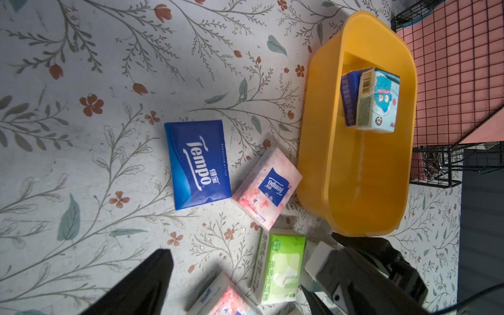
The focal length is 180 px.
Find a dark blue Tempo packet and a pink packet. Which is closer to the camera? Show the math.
Dark blue Tempo packet: pixel (197, 147), depth ≈ 16.1 cm
Pink packet: pixel (264, 192), depth ≈ 19.1 cm
Depths: 16.1 < 19.1
Closer: dark blue Tempo packet
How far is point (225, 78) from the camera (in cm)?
20.0
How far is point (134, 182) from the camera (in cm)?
16.4
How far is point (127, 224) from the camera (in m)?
0.162
